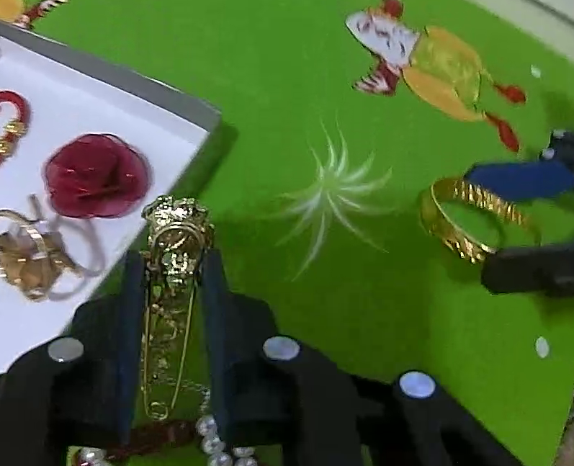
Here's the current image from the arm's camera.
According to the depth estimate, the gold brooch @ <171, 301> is 124 mm from the camera.
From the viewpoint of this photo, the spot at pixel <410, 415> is 74 mm away.
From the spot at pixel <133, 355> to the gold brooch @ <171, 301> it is 38 mm.
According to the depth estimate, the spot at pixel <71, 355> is 77 mm from the camera.
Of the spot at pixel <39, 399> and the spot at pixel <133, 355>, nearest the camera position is the spot at pixel <39, 399>.
